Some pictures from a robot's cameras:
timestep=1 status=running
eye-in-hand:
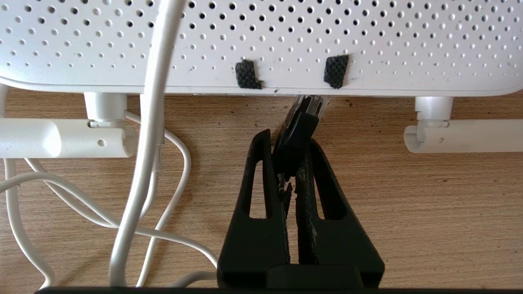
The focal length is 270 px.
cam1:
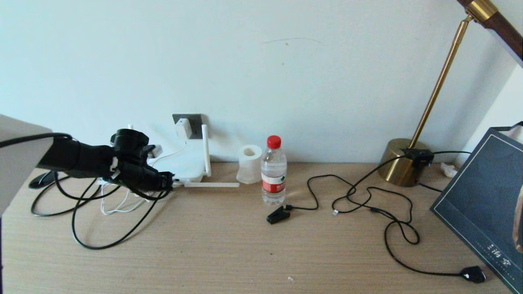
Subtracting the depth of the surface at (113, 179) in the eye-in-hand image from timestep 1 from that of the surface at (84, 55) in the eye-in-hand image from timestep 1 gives -42 millimeters.
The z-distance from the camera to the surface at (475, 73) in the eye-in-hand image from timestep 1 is 99 millimeters.
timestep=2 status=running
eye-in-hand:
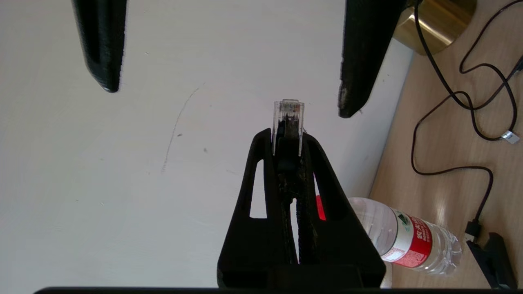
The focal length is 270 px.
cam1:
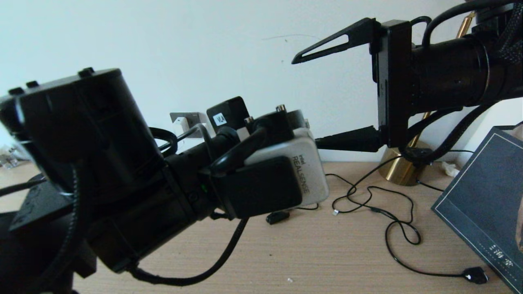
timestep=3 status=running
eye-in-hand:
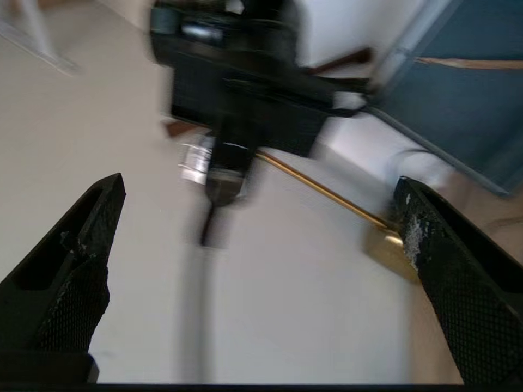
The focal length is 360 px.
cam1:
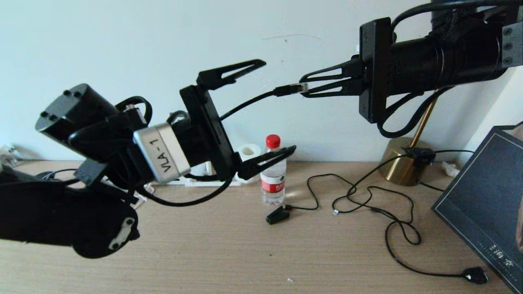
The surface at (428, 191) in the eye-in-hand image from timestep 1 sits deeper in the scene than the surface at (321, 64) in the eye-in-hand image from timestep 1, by 58 millimeters.
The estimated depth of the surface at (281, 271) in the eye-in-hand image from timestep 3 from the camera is 534 millimeters.
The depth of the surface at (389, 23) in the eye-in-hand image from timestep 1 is 92 millimeters.
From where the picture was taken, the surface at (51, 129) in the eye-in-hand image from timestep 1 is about 96 millimeters away.
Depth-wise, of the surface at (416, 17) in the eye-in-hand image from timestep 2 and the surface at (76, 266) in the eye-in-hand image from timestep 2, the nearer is the surface at (76, 266) in the eye-in-hand image from timestep 2.
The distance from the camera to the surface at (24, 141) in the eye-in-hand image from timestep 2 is 358 millimeters.
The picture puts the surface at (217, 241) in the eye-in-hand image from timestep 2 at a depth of 425 millimeters.
